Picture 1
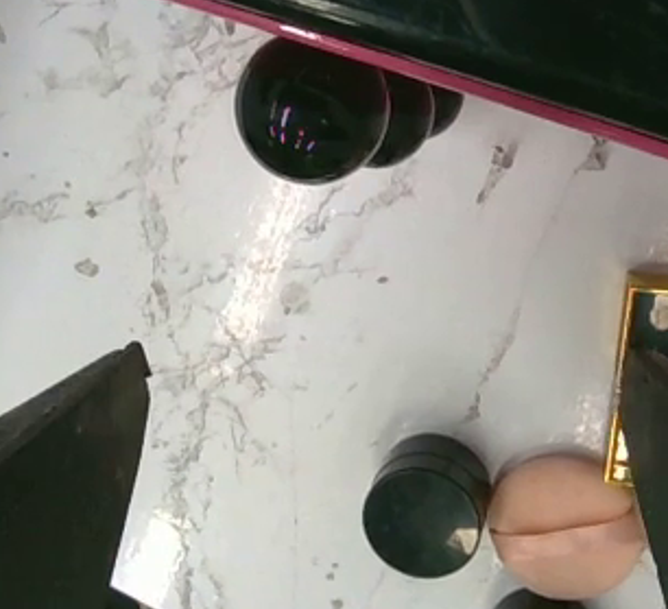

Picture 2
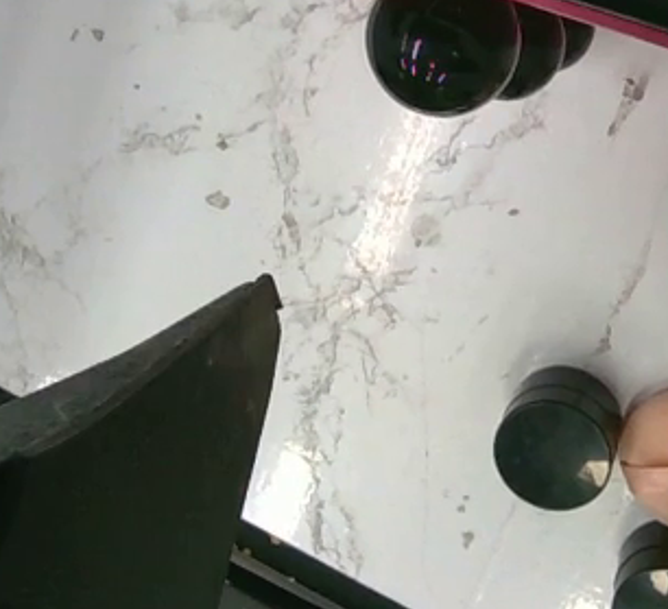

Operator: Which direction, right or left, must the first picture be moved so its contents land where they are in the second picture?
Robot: right
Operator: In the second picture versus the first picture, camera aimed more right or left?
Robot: left
